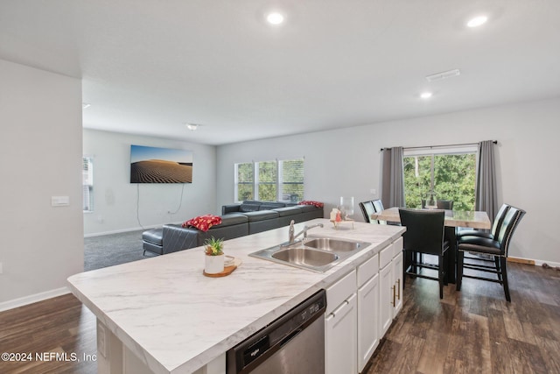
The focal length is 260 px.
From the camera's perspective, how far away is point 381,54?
2594mm

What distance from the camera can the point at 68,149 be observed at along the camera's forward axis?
304cm

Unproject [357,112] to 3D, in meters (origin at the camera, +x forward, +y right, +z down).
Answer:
(4.71, 1.42, -1.37)

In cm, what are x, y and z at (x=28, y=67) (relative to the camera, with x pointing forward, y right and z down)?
(278, -273, -129)

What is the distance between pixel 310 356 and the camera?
1145 mm

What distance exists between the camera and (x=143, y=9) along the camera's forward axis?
6.28 ft

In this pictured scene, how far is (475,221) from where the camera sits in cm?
296

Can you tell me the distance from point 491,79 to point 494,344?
3.00 meters

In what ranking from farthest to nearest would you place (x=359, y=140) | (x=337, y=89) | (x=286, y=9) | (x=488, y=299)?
(x=359, y=140) → (x=337, y=89) → (x=488, y=299) → (x=286, y=9)

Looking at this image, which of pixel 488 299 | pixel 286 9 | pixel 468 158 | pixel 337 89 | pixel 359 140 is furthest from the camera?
pixel 359 140

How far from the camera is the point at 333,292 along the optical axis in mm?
1319

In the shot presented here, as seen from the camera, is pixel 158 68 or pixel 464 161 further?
pixel 464 161

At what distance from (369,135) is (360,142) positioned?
240mm

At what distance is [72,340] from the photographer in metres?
2.15

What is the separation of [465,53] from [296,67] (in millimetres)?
1709

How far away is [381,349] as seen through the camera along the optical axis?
2021 millimetres

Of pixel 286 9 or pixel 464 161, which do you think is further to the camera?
pixel 464 161

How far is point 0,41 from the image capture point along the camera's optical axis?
2.32m

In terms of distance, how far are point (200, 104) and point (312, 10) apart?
276 centimetres

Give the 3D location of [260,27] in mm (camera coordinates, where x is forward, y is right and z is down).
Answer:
(2143, -164, -1330)

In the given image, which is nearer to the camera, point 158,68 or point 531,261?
point 158,68

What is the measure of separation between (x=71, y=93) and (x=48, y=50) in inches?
27.0

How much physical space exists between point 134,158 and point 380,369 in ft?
23.0
